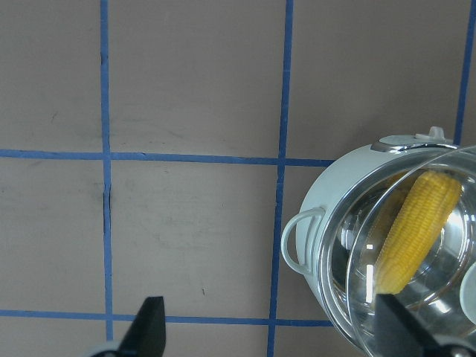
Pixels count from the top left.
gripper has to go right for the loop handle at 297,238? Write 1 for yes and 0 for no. 1
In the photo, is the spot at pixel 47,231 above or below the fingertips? The spot at pixel 47,231 appears above the fingertips in the photo.
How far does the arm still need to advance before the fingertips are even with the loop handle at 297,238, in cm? 26.8 cm along the approach axis.
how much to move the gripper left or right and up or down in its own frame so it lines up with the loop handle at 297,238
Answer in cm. Shift 6.0 cm to the right and 4.5 cm down.
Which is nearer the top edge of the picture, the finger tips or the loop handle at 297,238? The loop handle at 297,238 is nearer the top of the picture than the finger tips.
